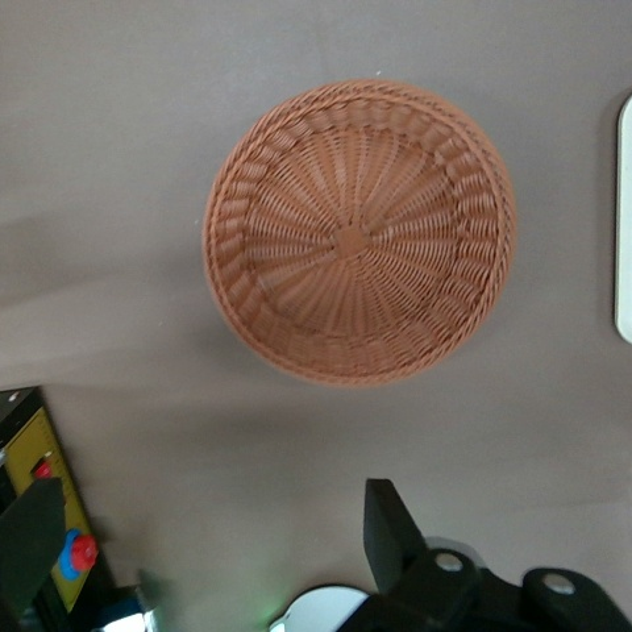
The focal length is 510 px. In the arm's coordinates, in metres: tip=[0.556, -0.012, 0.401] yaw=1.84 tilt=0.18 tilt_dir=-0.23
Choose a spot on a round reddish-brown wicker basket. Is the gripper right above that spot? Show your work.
Round reddish-brown wicker basket: at (360, 231)
Spot straight below the gripper: (274, 254)
Gap right in the image ~ 0.088 m
Gap up in the image ~ 0.025 m
Image right, in the arm's axes = (cos(yaw), sin(yaw)) = (cos(1.84), sin(1.84)) = (-0.266, 0.964)
Image up, in the arm's axes = (-sin(yaw), cos(yaw)) = (-0.964, -0.266)
Move = gap right * image right + gap up * image up = 0.088 * (-0.266, 0.964) + 0.025 * (-0.964, -0.266) = (-0.048, 0.078) m
New position = tip + move = (0.556, -0.012) + (-0.048, 0.078) = (0.508, 0.066) m
Length of the move = sqrt((-0.048)**2 + 0.078**2) = 0.092 m
Lined up (within 0.02 m)? 0.092 >= 0.02, so no
